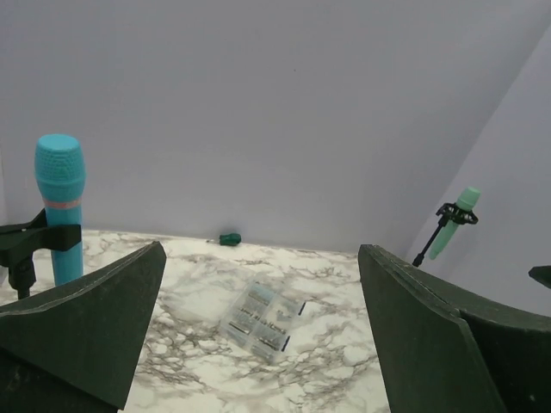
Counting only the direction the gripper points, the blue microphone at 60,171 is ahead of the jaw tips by 158 millimeters.
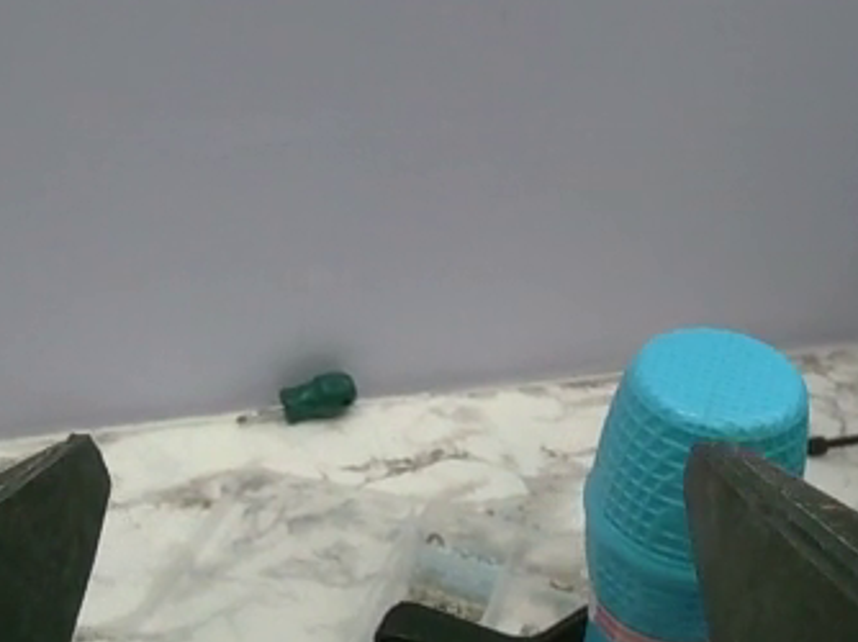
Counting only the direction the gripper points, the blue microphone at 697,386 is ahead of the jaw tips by 38 millimeters.
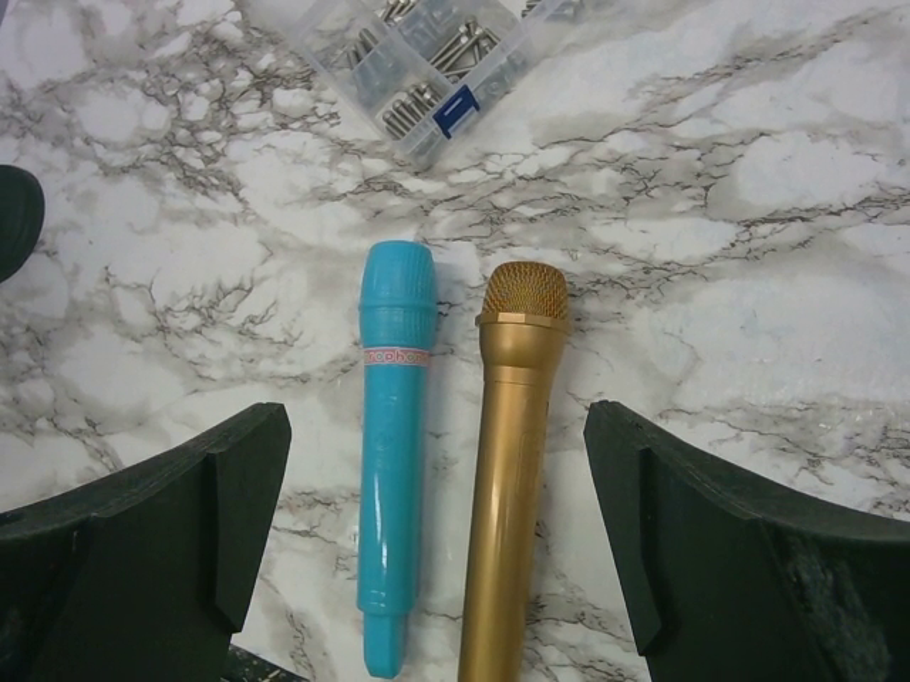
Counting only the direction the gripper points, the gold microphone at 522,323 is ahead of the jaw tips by 102 millimeters.
